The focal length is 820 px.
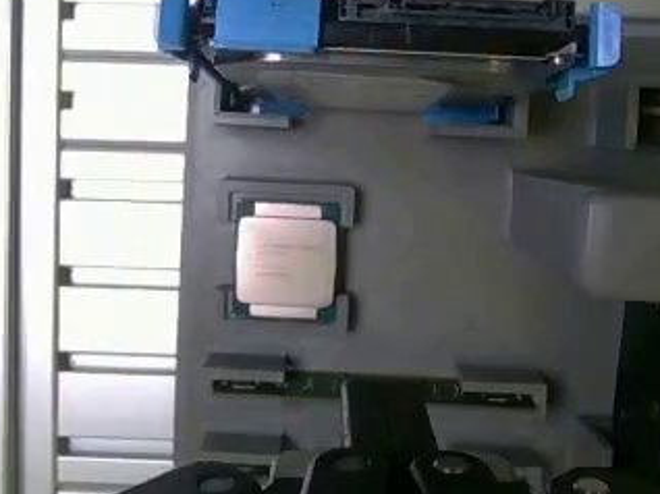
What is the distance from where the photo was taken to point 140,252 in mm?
370

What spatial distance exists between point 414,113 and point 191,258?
0.383ft

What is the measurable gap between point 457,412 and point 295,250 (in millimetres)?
96

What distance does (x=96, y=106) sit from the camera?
0.362 meters

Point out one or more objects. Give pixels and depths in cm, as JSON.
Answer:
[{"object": "cpu", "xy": [287, 256], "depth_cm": 34.9}, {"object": "hard drive", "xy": [389, 52], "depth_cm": 20.9}, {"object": "smooth grey moulded holder", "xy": [501, 378], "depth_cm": 35.5}]

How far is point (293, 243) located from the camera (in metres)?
0.348

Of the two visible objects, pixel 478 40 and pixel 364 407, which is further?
pixel 478 40

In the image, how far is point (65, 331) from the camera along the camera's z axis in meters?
0.374

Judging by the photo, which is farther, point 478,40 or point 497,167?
point 497,167

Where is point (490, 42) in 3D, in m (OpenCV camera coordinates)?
(0.041, -0.053, 0.207)

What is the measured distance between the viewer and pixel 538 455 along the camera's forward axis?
0.370 m

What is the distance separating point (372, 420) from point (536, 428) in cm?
24.5

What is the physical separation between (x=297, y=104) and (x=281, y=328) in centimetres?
9.9

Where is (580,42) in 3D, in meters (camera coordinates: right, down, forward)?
(0.064, -0.052, 0.206)

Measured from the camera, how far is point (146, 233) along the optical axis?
0.368 meters

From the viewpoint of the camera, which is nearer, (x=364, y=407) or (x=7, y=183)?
(x=364, y=407)

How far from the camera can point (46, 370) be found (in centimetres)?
37.5

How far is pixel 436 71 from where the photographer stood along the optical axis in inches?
8.74
